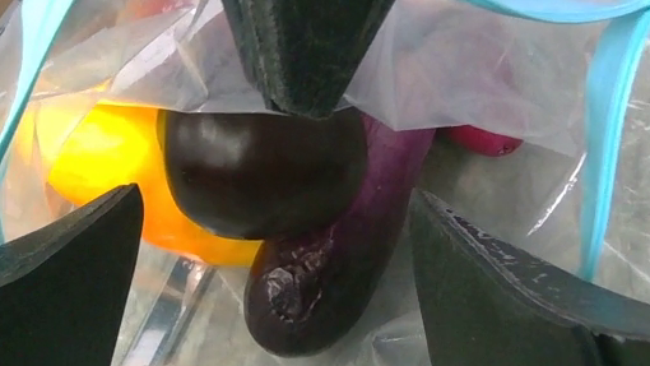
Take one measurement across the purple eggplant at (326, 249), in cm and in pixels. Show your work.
True size ~ 8.8 cm
Endpoints: (275, 353), (388, 127)
Size in pixels = sqrt((388 - 275)**2 + (353 - 127)**2) = 253 px
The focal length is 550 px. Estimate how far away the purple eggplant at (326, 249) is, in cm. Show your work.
Distance from the camera = focal length * true size / size in pixels = 550 * 8.8 / 253 = 19.1 cm
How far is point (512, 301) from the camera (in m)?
0.078
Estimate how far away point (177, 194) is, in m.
0.168
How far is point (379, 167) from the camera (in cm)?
19.5
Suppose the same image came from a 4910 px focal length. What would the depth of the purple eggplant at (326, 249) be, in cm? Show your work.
Distance from the camera = focal length * true size / size in pixels = 4910 * 8.8 / 253 = 170.8 cm
